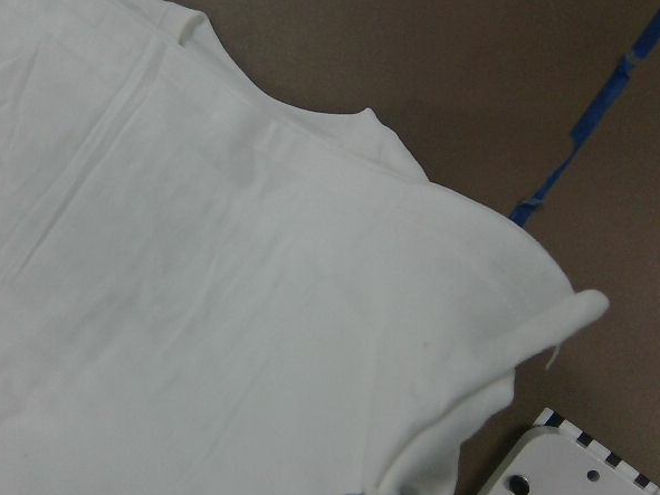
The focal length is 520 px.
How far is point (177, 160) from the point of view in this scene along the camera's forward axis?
1.174 feet

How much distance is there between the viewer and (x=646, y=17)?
12.09 inches

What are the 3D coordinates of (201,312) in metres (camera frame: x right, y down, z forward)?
(-0.088, 0.044, 0.354)

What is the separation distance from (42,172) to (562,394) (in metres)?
0.385

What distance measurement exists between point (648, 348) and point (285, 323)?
0.222 metres

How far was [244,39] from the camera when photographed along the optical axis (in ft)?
1.158

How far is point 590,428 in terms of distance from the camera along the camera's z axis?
1.022 feet

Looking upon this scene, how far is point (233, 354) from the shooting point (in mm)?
353

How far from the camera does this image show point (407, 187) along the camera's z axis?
0.312 meters

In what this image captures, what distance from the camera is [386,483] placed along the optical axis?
207 millimetres

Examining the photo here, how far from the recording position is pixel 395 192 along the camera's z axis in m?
0.314

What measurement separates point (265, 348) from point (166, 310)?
2.92 inches

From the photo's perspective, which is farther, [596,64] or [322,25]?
[322,25]

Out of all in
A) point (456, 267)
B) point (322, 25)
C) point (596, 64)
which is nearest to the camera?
point (456, 267)

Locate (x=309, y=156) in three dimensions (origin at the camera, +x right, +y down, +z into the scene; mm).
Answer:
(-13, -59, 337)

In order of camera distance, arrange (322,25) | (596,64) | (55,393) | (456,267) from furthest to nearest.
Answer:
(55,393) → (322,25) → (596,64) → (456,267)

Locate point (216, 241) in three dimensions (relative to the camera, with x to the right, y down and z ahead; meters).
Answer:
(-0.078, -0.004, 0.352)

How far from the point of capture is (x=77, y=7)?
0.370m

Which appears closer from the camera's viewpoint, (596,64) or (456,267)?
(456,267)

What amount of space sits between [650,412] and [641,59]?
210 mm

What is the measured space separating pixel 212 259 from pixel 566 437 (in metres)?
0.250

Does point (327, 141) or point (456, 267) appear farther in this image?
point (327, 141)

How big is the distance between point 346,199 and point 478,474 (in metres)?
0.191
